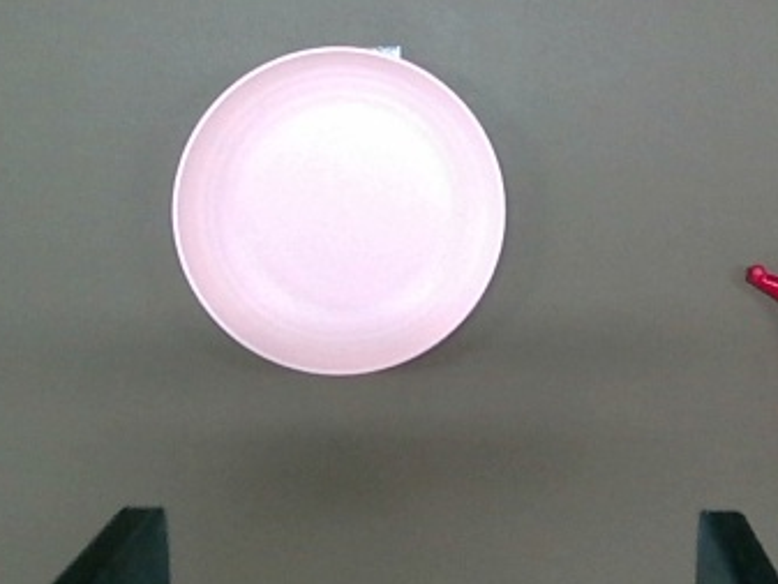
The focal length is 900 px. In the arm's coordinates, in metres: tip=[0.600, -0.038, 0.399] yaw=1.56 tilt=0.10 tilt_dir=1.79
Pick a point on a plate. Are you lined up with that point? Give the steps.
Plate: at (338, 195)
Going straight down, the gripper lands at: (412, 252)
Error right in the picture: about -0.045 m
Error up in the picture: about 0.037 m
Picture right, in the arm's axes = (cos(yaw), sin(yaw)) = (cos(1.56), sin(1.56)) = (0.011, 1.000)
Picture up, in the arm's axes = (-sin(yaw), cos(yaw)) = (-1.000, 0.011)
Move = error right * picture right + error up * picture up = -0.045 * (0.011, 1.000) + 0.037 * (-1.000, 0.011) = (-0.037, -0.045) m
Target = tip + move = (0.600, -0.038) + (-0.037, -0.045) = (0.563, -0.083) m
Distance to move = sqrt((-0.037)^2 + (-0.045)^2) = 0.058 m
Lined up (within 0.02 m)? 0.058 >= 0.02, so no
